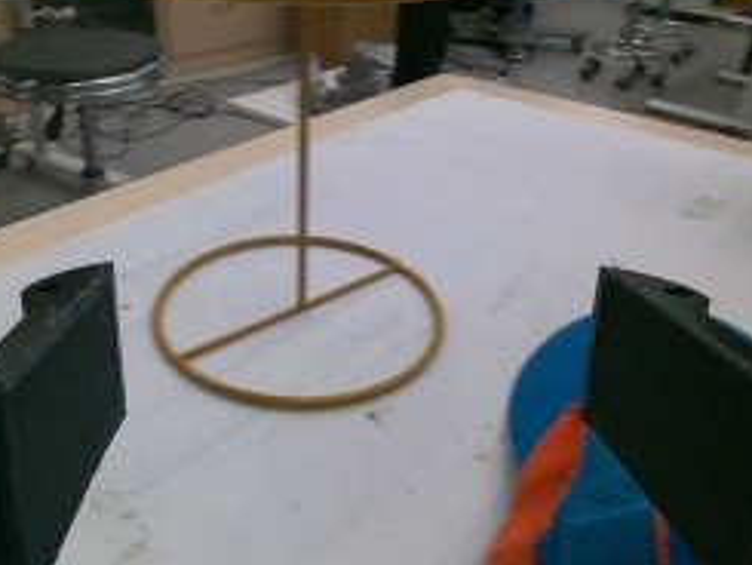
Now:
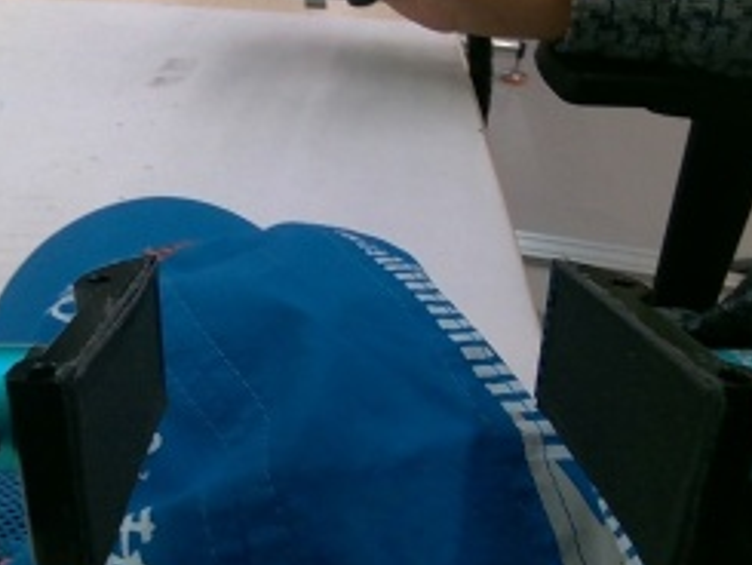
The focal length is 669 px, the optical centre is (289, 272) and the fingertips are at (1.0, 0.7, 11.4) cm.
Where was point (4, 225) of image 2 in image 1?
[542, 291]
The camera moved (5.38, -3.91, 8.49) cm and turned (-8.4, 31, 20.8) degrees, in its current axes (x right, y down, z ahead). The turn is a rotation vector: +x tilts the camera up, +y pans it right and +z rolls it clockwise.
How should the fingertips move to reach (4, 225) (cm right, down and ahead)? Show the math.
Match in image 1: (542, 291)
Lens distortion: small
Without the rotation = (542, 291) rotated by (8.4, -31, -20.8) degrees = (148, 171)
Disparity in x = 148 - 4 = 144 px
Pixels from centre = 148 - 289 = -141 px
Depth = (focal length * move right - pixels from centre * move ahead) / disparity = (669 * 5.38 - (-141) * 8.49) / 144 = (3599.22 - (-1197.09)) / 144 = 4796.31 / 144 = 33.3 cm
Right of the camera = (x - centre x) * depth / focal length = (4 - 289) * 33.3 / 669 = -14.2 cm
Down from the camera = (y - centre y) * depth / focal length = (225 - 272) * 33.3 / 669 = -2.3 cm
From the fingertips = (right, down, depth) - fingertips = (-14.2, -2.3, 33.3) - (1.0, 0.7, 11.4) = (-15.2, -3.0, 21.9) cm
If I closed now, would that point be between the fingertips? no
